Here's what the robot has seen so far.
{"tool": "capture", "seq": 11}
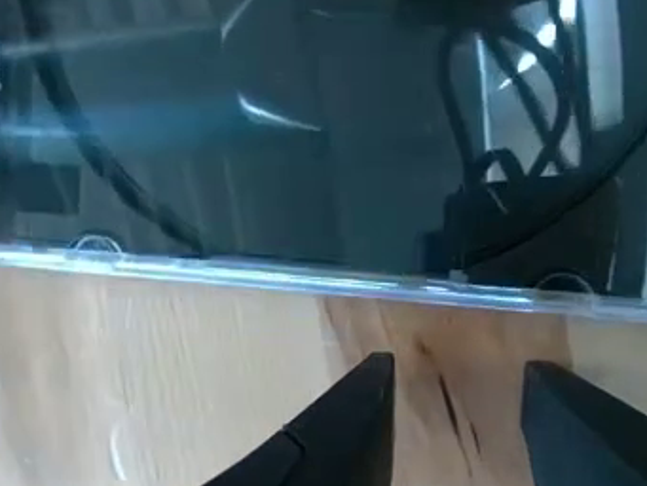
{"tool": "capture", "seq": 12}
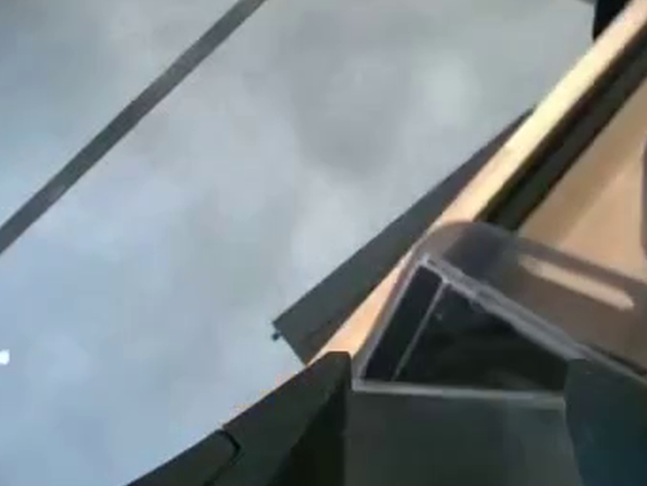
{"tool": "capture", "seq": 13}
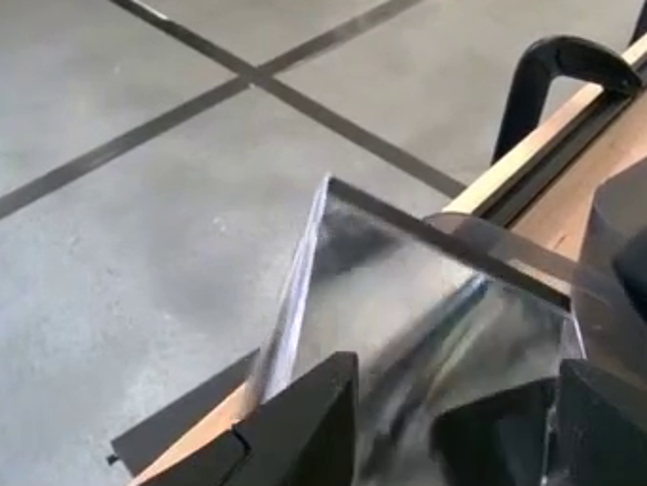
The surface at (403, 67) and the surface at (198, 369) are 1.394 m apart.
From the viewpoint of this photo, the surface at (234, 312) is 1.529 m away.
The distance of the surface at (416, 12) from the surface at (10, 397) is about 2.039 m.
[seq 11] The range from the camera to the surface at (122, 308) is 0.128 m.
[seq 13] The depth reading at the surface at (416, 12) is 2.577 m.
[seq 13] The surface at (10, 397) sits 1.399 m from the camera.
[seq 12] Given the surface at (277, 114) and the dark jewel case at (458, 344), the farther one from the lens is the surface at (277, 114).
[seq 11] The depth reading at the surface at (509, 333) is 0.105 m.
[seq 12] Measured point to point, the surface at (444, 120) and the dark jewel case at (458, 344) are 1.105 m apart.
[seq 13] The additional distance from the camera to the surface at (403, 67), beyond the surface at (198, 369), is 0.863 m.
